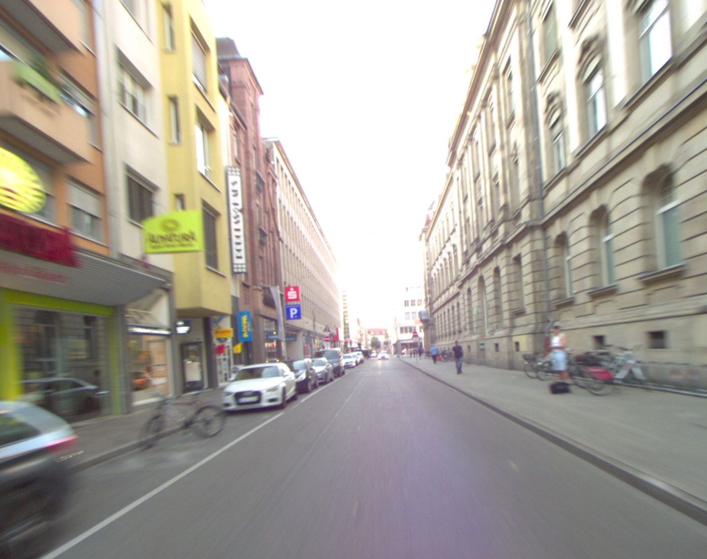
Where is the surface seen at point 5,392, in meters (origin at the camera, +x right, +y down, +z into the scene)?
(-7.18, 2.41, 9.98)

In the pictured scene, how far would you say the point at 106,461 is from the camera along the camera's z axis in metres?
8.17

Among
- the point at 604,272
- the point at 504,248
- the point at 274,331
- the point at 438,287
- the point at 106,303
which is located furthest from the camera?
the point at 438,287

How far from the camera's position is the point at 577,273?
685 inches

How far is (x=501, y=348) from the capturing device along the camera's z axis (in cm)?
2459

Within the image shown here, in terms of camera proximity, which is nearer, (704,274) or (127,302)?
(704,274)

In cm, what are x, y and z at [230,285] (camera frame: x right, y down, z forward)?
(-545, 41, 2174)

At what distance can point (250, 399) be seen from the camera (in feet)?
43.0

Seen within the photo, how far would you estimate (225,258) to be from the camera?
21614mm

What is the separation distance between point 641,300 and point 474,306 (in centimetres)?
2031

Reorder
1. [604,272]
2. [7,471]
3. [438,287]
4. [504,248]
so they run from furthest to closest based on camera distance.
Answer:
[438,287] → [504,248] → [604,272] → [7,471]

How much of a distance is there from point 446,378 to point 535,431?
49.5 feet

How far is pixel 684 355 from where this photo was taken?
1052 centimetres

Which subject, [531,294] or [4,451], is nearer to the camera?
[4,451]

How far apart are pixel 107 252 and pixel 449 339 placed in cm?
4332

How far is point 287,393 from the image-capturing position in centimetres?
1462

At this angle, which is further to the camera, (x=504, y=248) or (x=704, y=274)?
(x=504, y=248)

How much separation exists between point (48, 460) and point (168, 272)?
47.2 feet

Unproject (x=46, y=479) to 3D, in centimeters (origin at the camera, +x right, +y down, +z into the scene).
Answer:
(-275, 182, 417)

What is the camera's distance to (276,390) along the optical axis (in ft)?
44.2

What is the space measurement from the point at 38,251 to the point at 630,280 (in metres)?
14.7

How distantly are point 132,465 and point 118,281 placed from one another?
564 cm

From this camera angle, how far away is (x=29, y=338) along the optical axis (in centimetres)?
1350
